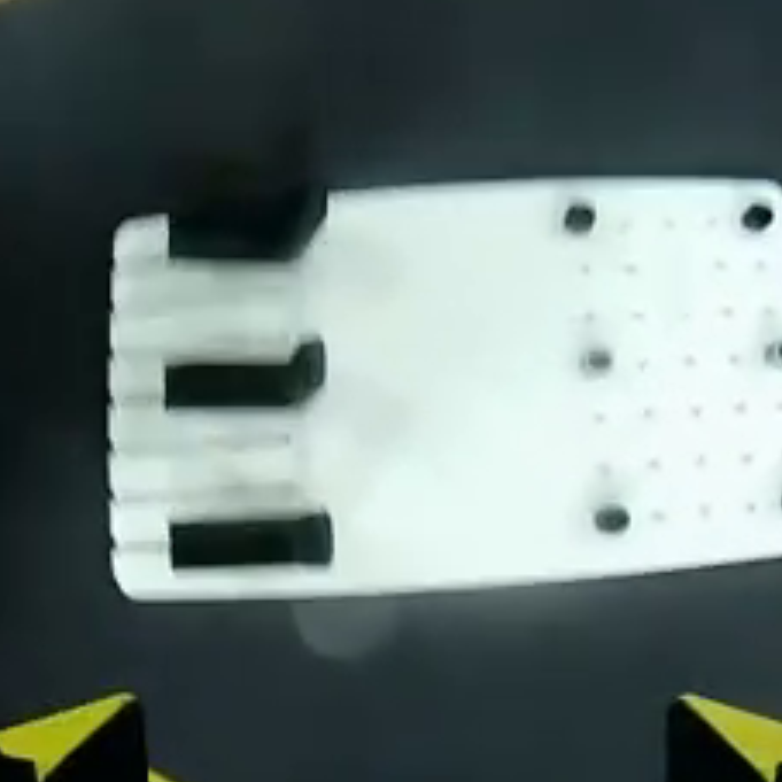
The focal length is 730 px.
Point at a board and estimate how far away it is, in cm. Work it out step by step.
Location: (515, 391)
Opposite edges: (452, 182), (477, 588)
Size in the image = √((477 - 452)² + (588 - 182)²) = 407 px
True size ≈ 16.4 cm
Depth = focal length · true size / size in the image = 730 · 16.4 / 407 = 29.4 cm
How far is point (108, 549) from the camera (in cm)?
28.4
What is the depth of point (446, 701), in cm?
27.4
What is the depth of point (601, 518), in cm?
26.9
